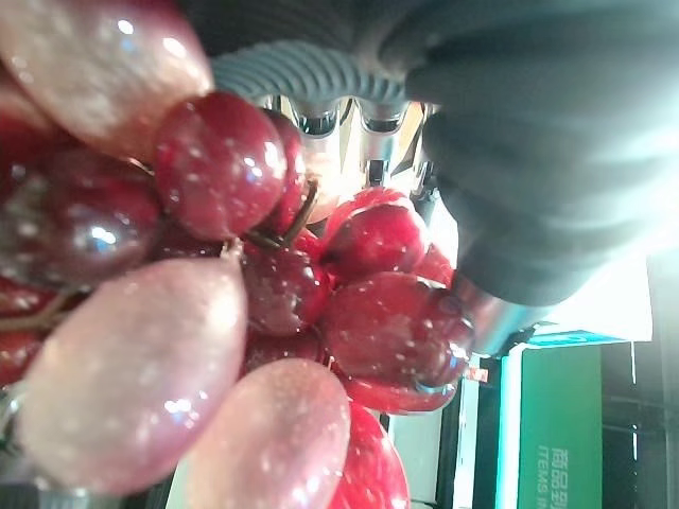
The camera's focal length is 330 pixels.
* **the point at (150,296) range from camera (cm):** 7.2
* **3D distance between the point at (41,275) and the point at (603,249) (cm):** 10.0
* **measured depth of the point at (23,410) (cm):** 6.4
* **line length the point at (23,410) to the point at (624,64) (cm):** 10.8
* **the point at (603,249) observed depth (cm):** 5.5
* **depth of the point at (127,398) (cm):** 6.4
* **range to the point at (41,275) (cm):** 6.3
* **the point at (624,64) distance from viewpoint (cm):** 3.6
